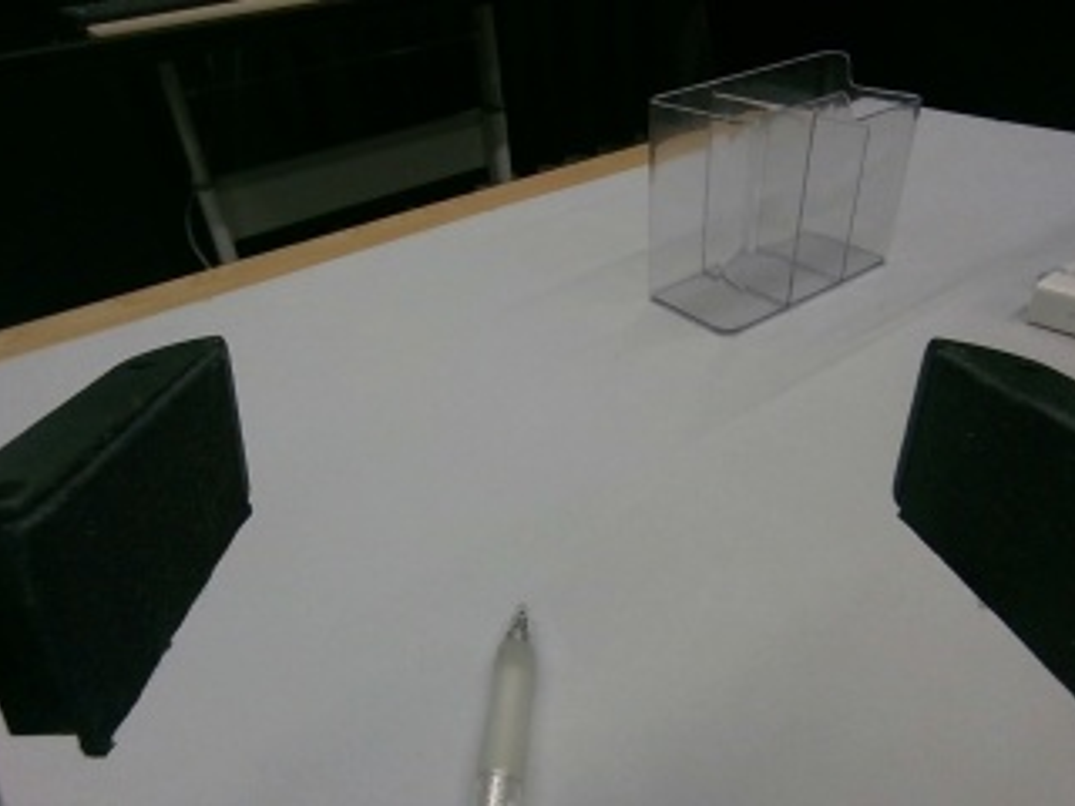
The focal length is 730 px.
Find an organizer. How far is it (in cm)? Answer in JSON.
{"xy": [781, 142], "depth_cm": 31.5}
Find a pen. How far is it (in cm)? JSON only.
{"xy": [512, 673], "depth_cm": 20.8}
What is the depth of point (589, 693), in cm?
20.5
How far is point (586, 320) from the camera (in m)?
0.383
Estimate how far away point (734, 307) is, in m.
0.367
